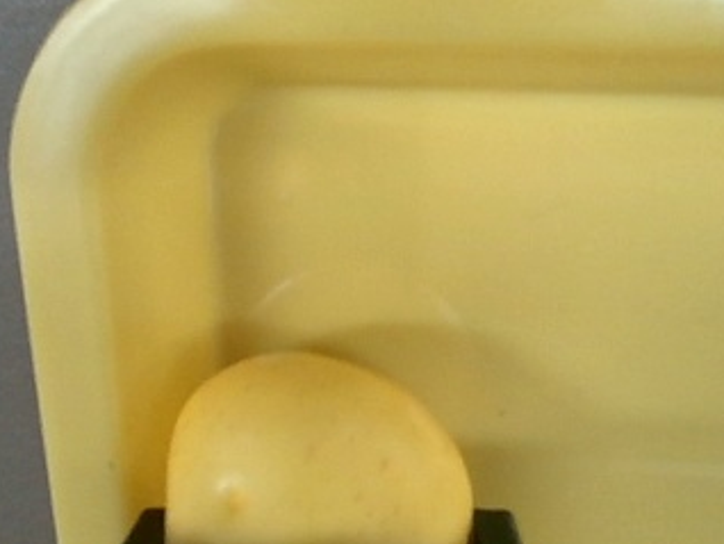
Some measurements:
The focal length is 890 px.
Operator: Let me check the distance from point [133, 219] to point [716, 139]. I need it in cm.
Robot: ~10.7 centimetres.
Operator: camera to point [640, 440] distance pls
I need it in cm.
Robot: ~17.2 centimetres.
Operator: Along the viewing direction, how far away is point [668, 224] (cm)?
Robot: ~15.8 centimetres.
Operator: Estimate depth: point [133, 219]. I need it in cm.
Robot: ~16.8 centimetres.
